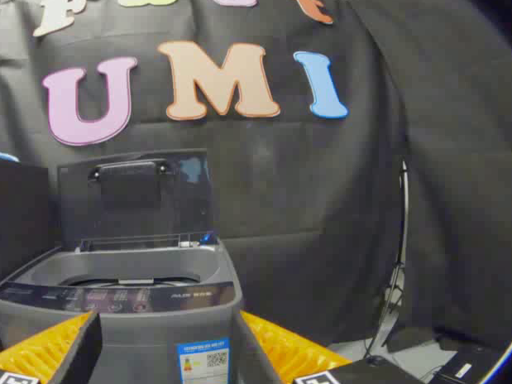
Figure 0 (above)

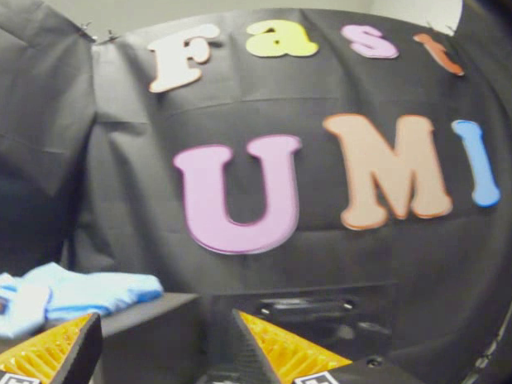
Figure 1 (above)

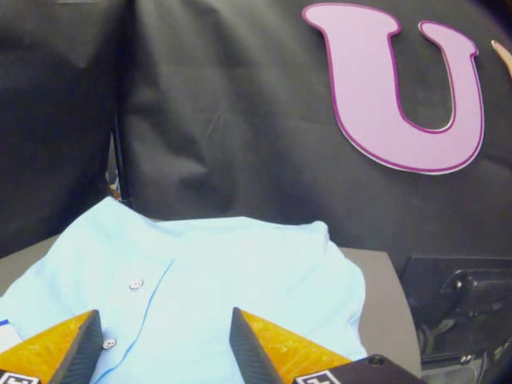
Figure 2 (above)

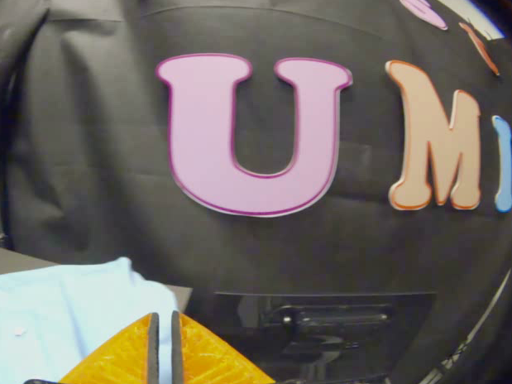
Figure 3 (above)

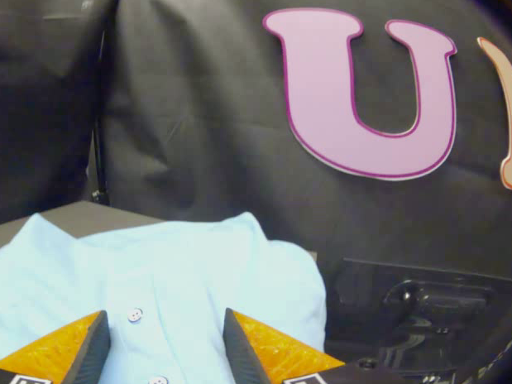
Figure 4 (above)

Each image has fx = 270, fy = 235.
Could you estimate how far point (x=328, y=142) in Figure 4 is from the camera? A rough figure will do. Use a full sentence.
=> Measured from the camera, point (x=328, y=142) in Figure 4 is 0.41 m away.
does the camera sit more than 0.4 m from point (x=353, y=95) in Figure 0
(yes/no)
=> Yes
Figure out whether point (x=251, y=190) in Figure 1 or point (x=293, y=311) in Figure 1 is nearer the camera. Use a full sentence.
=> For point (x=293, y=311) in Figure 1 versus point (x=251, y=190) in Figure 1, closer to the camera is point (x=293, y=311) in Figure 1.
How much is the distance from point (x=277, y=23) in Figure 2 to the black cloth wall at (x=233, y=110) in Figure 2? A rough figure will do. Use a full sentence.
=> A string stretched from point (x=277, y=23) in Figure 2 to the black cloth wall at (x=233, y=110) in Figure 2 would measure 0.20 m.
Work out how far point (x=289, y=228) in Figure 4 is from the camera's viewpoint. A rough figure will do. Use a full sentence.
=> Point (x=289, y=228) in Figure 4 has a depth from the camera of 0.46 m.
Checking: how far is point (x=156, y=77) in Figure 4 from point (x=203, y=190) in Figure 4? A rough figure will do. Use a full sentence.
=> The segment joining point (x=156, y=77) in Figure 4 and point (x=203, y=190) in Figure 4 has a length of 0.26 m.
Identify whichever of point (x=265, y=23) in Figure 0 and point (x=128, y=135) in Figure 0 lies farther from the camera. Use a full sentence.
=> Ranking point (x=265, y=23) in Figure 0 and point (x=128, y=135) in Figure 0 by depth, the farther comes out as point (x=265, y=23) in Figure 0.
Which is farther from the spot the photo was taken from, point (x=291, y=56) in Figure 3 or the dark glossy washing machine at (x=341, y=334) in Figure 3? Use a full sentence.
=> Of point (x=291, y=56) in Figure 3 and the dark glossy washing machine at (x=341, y=334) in Figure 3, the one sitting further away is point (x=291, y=56) in Figure 3.
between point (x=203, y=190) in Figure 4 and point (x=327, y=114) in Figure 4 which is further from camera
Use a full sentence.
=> Measured from the camera, the farther of point (x=203, y=190) in Figure 4 and point (x=327, y=114) in Figure 4 is point (x=203, y=190) in Figure 4.
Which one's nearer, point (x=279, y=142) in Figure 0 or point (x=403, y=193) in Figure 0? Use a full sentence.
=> When point (x=279, y=142) in Figure 0 and point (x=403, y=193) in Figure 0 are compared by distance to the camera, the closer is point (x=279, y=142) in Figure 0.
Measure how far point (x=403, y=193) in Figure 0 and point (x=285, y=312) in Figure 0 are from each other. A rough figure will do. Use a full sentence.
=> Taking depth into account, point (x=403, y=193) in Figure 0 and point (x=285, y=312) in Figure 0 are 0.65 m apart.
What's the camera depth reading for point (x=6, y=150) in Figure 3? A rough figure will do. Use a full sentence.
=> Point (x=6, y=150) in Figure 3 appears at a camera distance of 0.36 m.
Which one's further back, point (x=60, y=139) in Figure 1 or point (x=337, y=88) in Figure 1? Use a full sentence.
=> Of the pair point (x=60, y=139) in Figure 1 and point (x=337, y=88) in Figure 1, the one farther out is point (x=337, y=88) in Figure 1.
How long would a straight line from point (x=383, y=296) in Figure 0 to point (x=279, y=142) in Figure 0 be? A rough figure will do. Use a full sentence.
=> Going straight from point (x=383, y=296) in Figure 0 to point (x=279, y=142) in Figure 0 covers 0.80 m.
